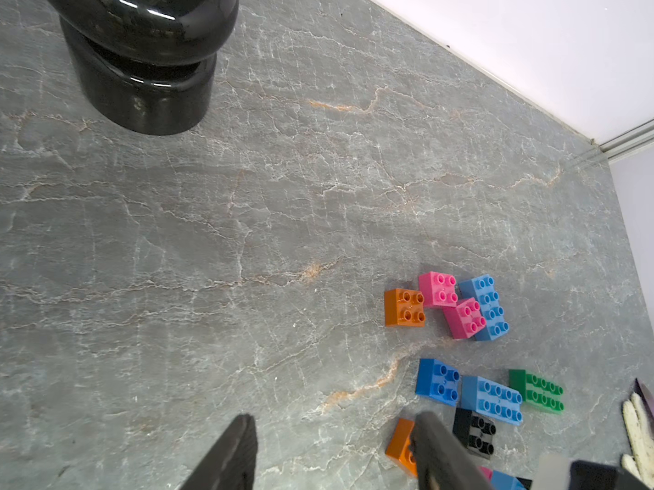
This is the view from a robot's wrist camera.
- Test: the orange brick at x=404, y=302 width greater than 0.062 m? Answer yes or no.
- no
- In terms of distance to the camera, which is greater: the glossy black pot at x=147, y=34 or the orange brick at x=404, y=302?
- the orange brick
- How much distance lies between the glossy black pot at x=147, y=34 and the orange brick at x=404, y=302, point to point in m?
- 0.256 m
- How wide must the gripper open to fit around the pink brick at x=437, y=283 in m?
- 0.037 m
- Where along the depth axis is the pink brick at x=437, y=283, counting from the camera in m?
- 0.311 m
